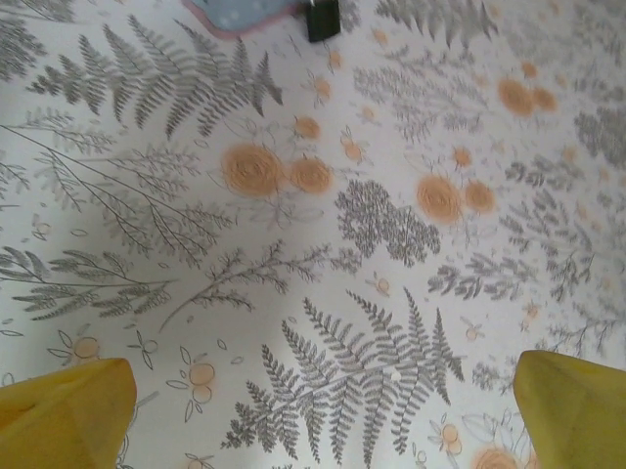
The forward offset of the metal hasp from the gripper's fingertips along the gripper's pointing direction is 27.9 centimetres.
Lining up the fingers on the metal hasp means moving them 0.6 centimetres to the right and 9.5 centimetres up.
